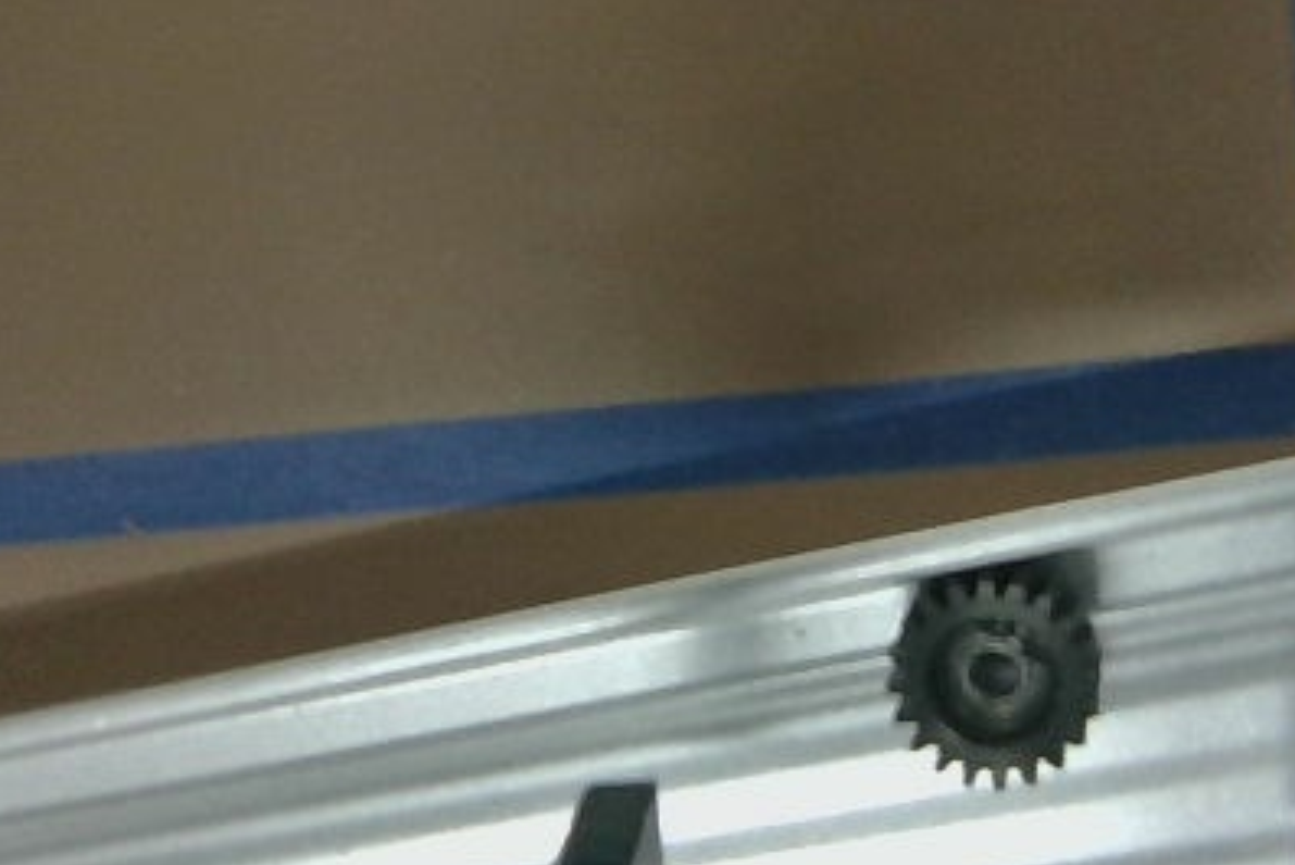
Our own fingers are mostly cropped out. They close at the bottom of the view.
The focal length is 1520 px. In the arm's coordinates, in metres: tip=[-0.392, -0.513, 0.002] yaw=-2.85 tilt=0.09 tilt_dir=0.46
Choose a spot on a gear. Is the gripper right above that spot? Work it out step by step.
Gear: pixel (999, 660)
Spot straight below the gripper: (977, 824)
Error right in the image ≈ 0.002 m
Error up in the image ≈ 0.021 m
Image right, in the arm's axes = (cos(yaw), sin(yaw)) = (cos(-2.85), sin(-2.85)) = (-0.958, -0.287)
Image up, in the arm's axes = (-sin(yaw), cos(yaw)) = (0.287, -0.958)
Move = error right * image right + error up * image up = 0.002 * (-0.958, -0.287) + 0.021 * (0.287, -0.958) = (0.004, -0.021) m
Goal = tip + move = (-0.392, -0.513) + (0.004, -0.021) = (-0.388, -0.534) m
Distance to move = sqrt(0.004^2 + (-0.021)^2) = 0.021 m
Lined up (within 0.02 m)? 0.021 >= 0.02, so no
